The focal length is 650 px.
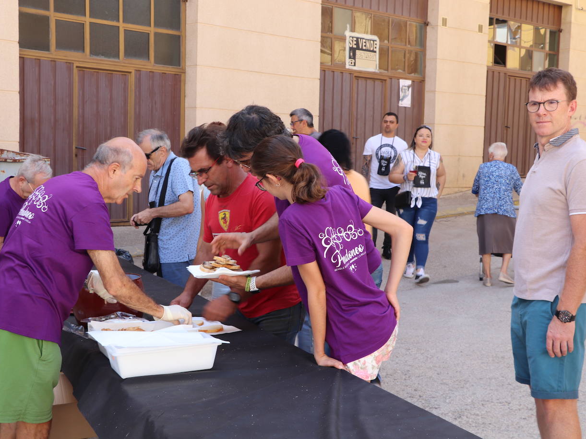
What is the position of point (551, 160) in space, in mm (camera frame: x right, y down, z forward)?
(1118, -256, 2844)

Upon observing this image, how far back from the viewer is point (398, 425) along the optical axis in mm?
2038

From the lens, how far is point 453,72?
13.4 m

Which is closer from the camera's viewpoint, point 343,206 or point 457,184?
point 343,206

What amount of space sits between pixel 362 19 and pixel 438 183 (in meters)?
5.27

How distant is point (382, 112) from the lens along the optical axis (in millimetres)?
12631

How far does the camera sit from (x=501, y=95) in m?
14.6

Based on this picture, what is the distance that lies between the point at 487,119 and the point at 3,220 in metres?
12.0

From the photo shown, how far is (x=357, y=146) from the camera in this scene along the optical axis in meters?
12.2

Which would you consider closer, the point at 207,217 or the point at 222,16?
the point at 207,217

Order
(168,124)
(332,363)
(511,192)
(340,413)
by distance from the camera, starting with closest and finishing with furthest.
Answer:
(340,413) → (332,363) → (511,192) → (168,124)

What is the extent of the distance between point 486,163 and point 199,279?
5.17m

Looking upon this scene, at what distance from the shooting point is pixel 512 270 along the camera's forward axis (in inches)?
334

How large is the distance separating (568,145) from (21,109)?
7.34m

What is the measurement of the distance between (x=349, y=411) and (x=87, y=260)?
1253 mm

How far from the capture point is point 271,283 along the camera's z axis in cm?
291

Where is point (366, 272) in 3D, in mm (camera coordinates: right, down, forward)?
(298, 216, 2659)

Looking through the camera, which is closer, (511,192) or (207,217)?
(207,217)

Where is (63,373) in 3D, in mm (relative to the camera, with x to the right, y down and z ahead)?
(-1056, 708, 2983)

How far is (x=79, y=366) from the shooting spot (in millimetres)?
2742

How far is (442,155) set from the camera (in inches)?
526

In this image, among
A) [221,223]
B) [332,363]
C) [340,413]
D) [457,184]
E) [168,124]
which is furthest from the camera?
[457,184]

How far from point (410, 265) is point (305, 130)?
228cm
